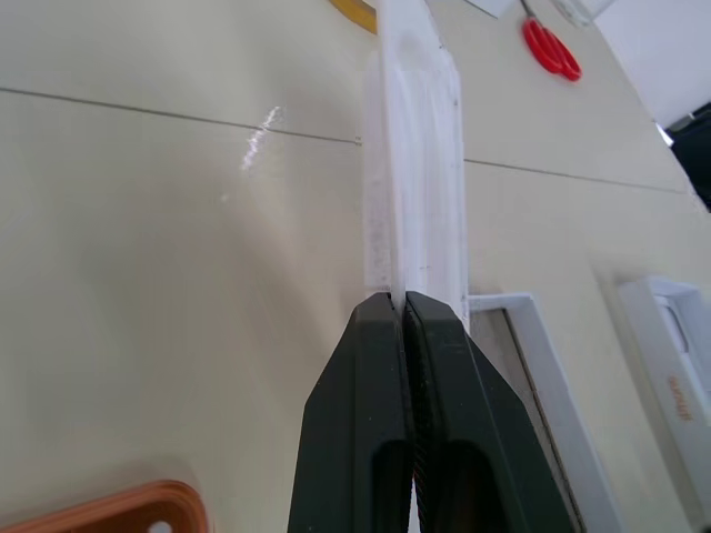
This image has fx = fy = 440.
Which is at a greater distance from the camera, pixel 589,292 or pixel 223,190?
pixel 589,292
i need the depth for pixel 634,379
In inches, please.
roughly 12.4 inches
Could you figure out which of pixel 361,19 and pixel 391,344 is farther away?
pixel 361,19
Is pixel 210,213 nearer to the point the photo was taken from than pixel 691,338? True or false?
true
